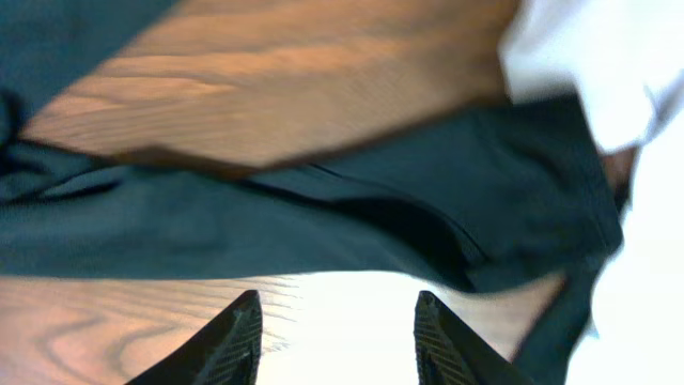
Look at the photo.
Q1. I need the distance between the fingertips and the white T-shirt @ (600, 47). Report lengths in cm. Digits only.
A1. 16.7

